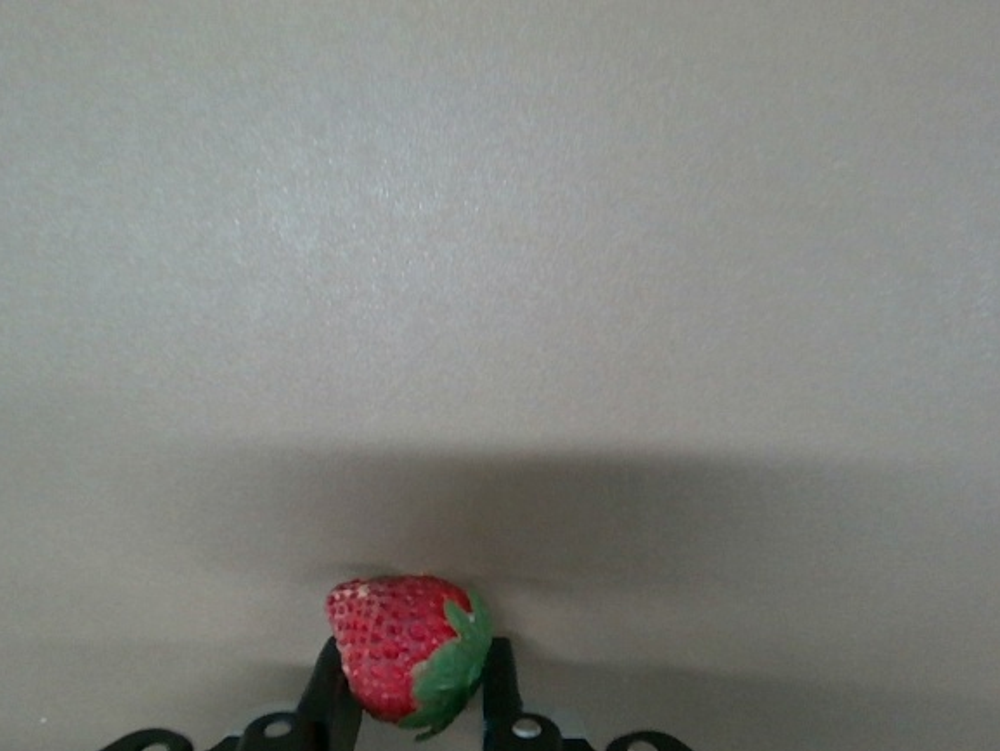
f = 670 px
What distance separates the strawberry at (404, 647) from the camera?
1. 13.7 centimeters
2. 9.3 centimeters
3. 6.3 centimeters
1
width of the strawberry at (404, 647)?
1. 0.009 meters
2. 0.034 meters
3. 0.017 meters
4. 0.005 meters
2
